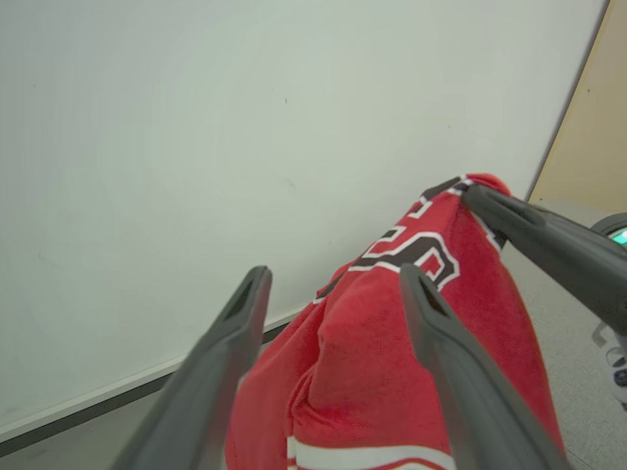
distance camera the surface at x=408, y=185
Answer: I'd say 36.8 in.
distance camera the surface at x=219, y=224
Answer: I'd say 24.5 in.
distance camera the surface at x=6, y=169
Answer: I'd say 16.1 in.
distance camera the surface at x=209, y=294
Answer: I'd say 26.7 in.
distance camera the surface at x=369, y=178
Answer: I'd say 32.4 in.
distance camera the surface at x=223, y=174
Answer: I'd say 23.1 in.
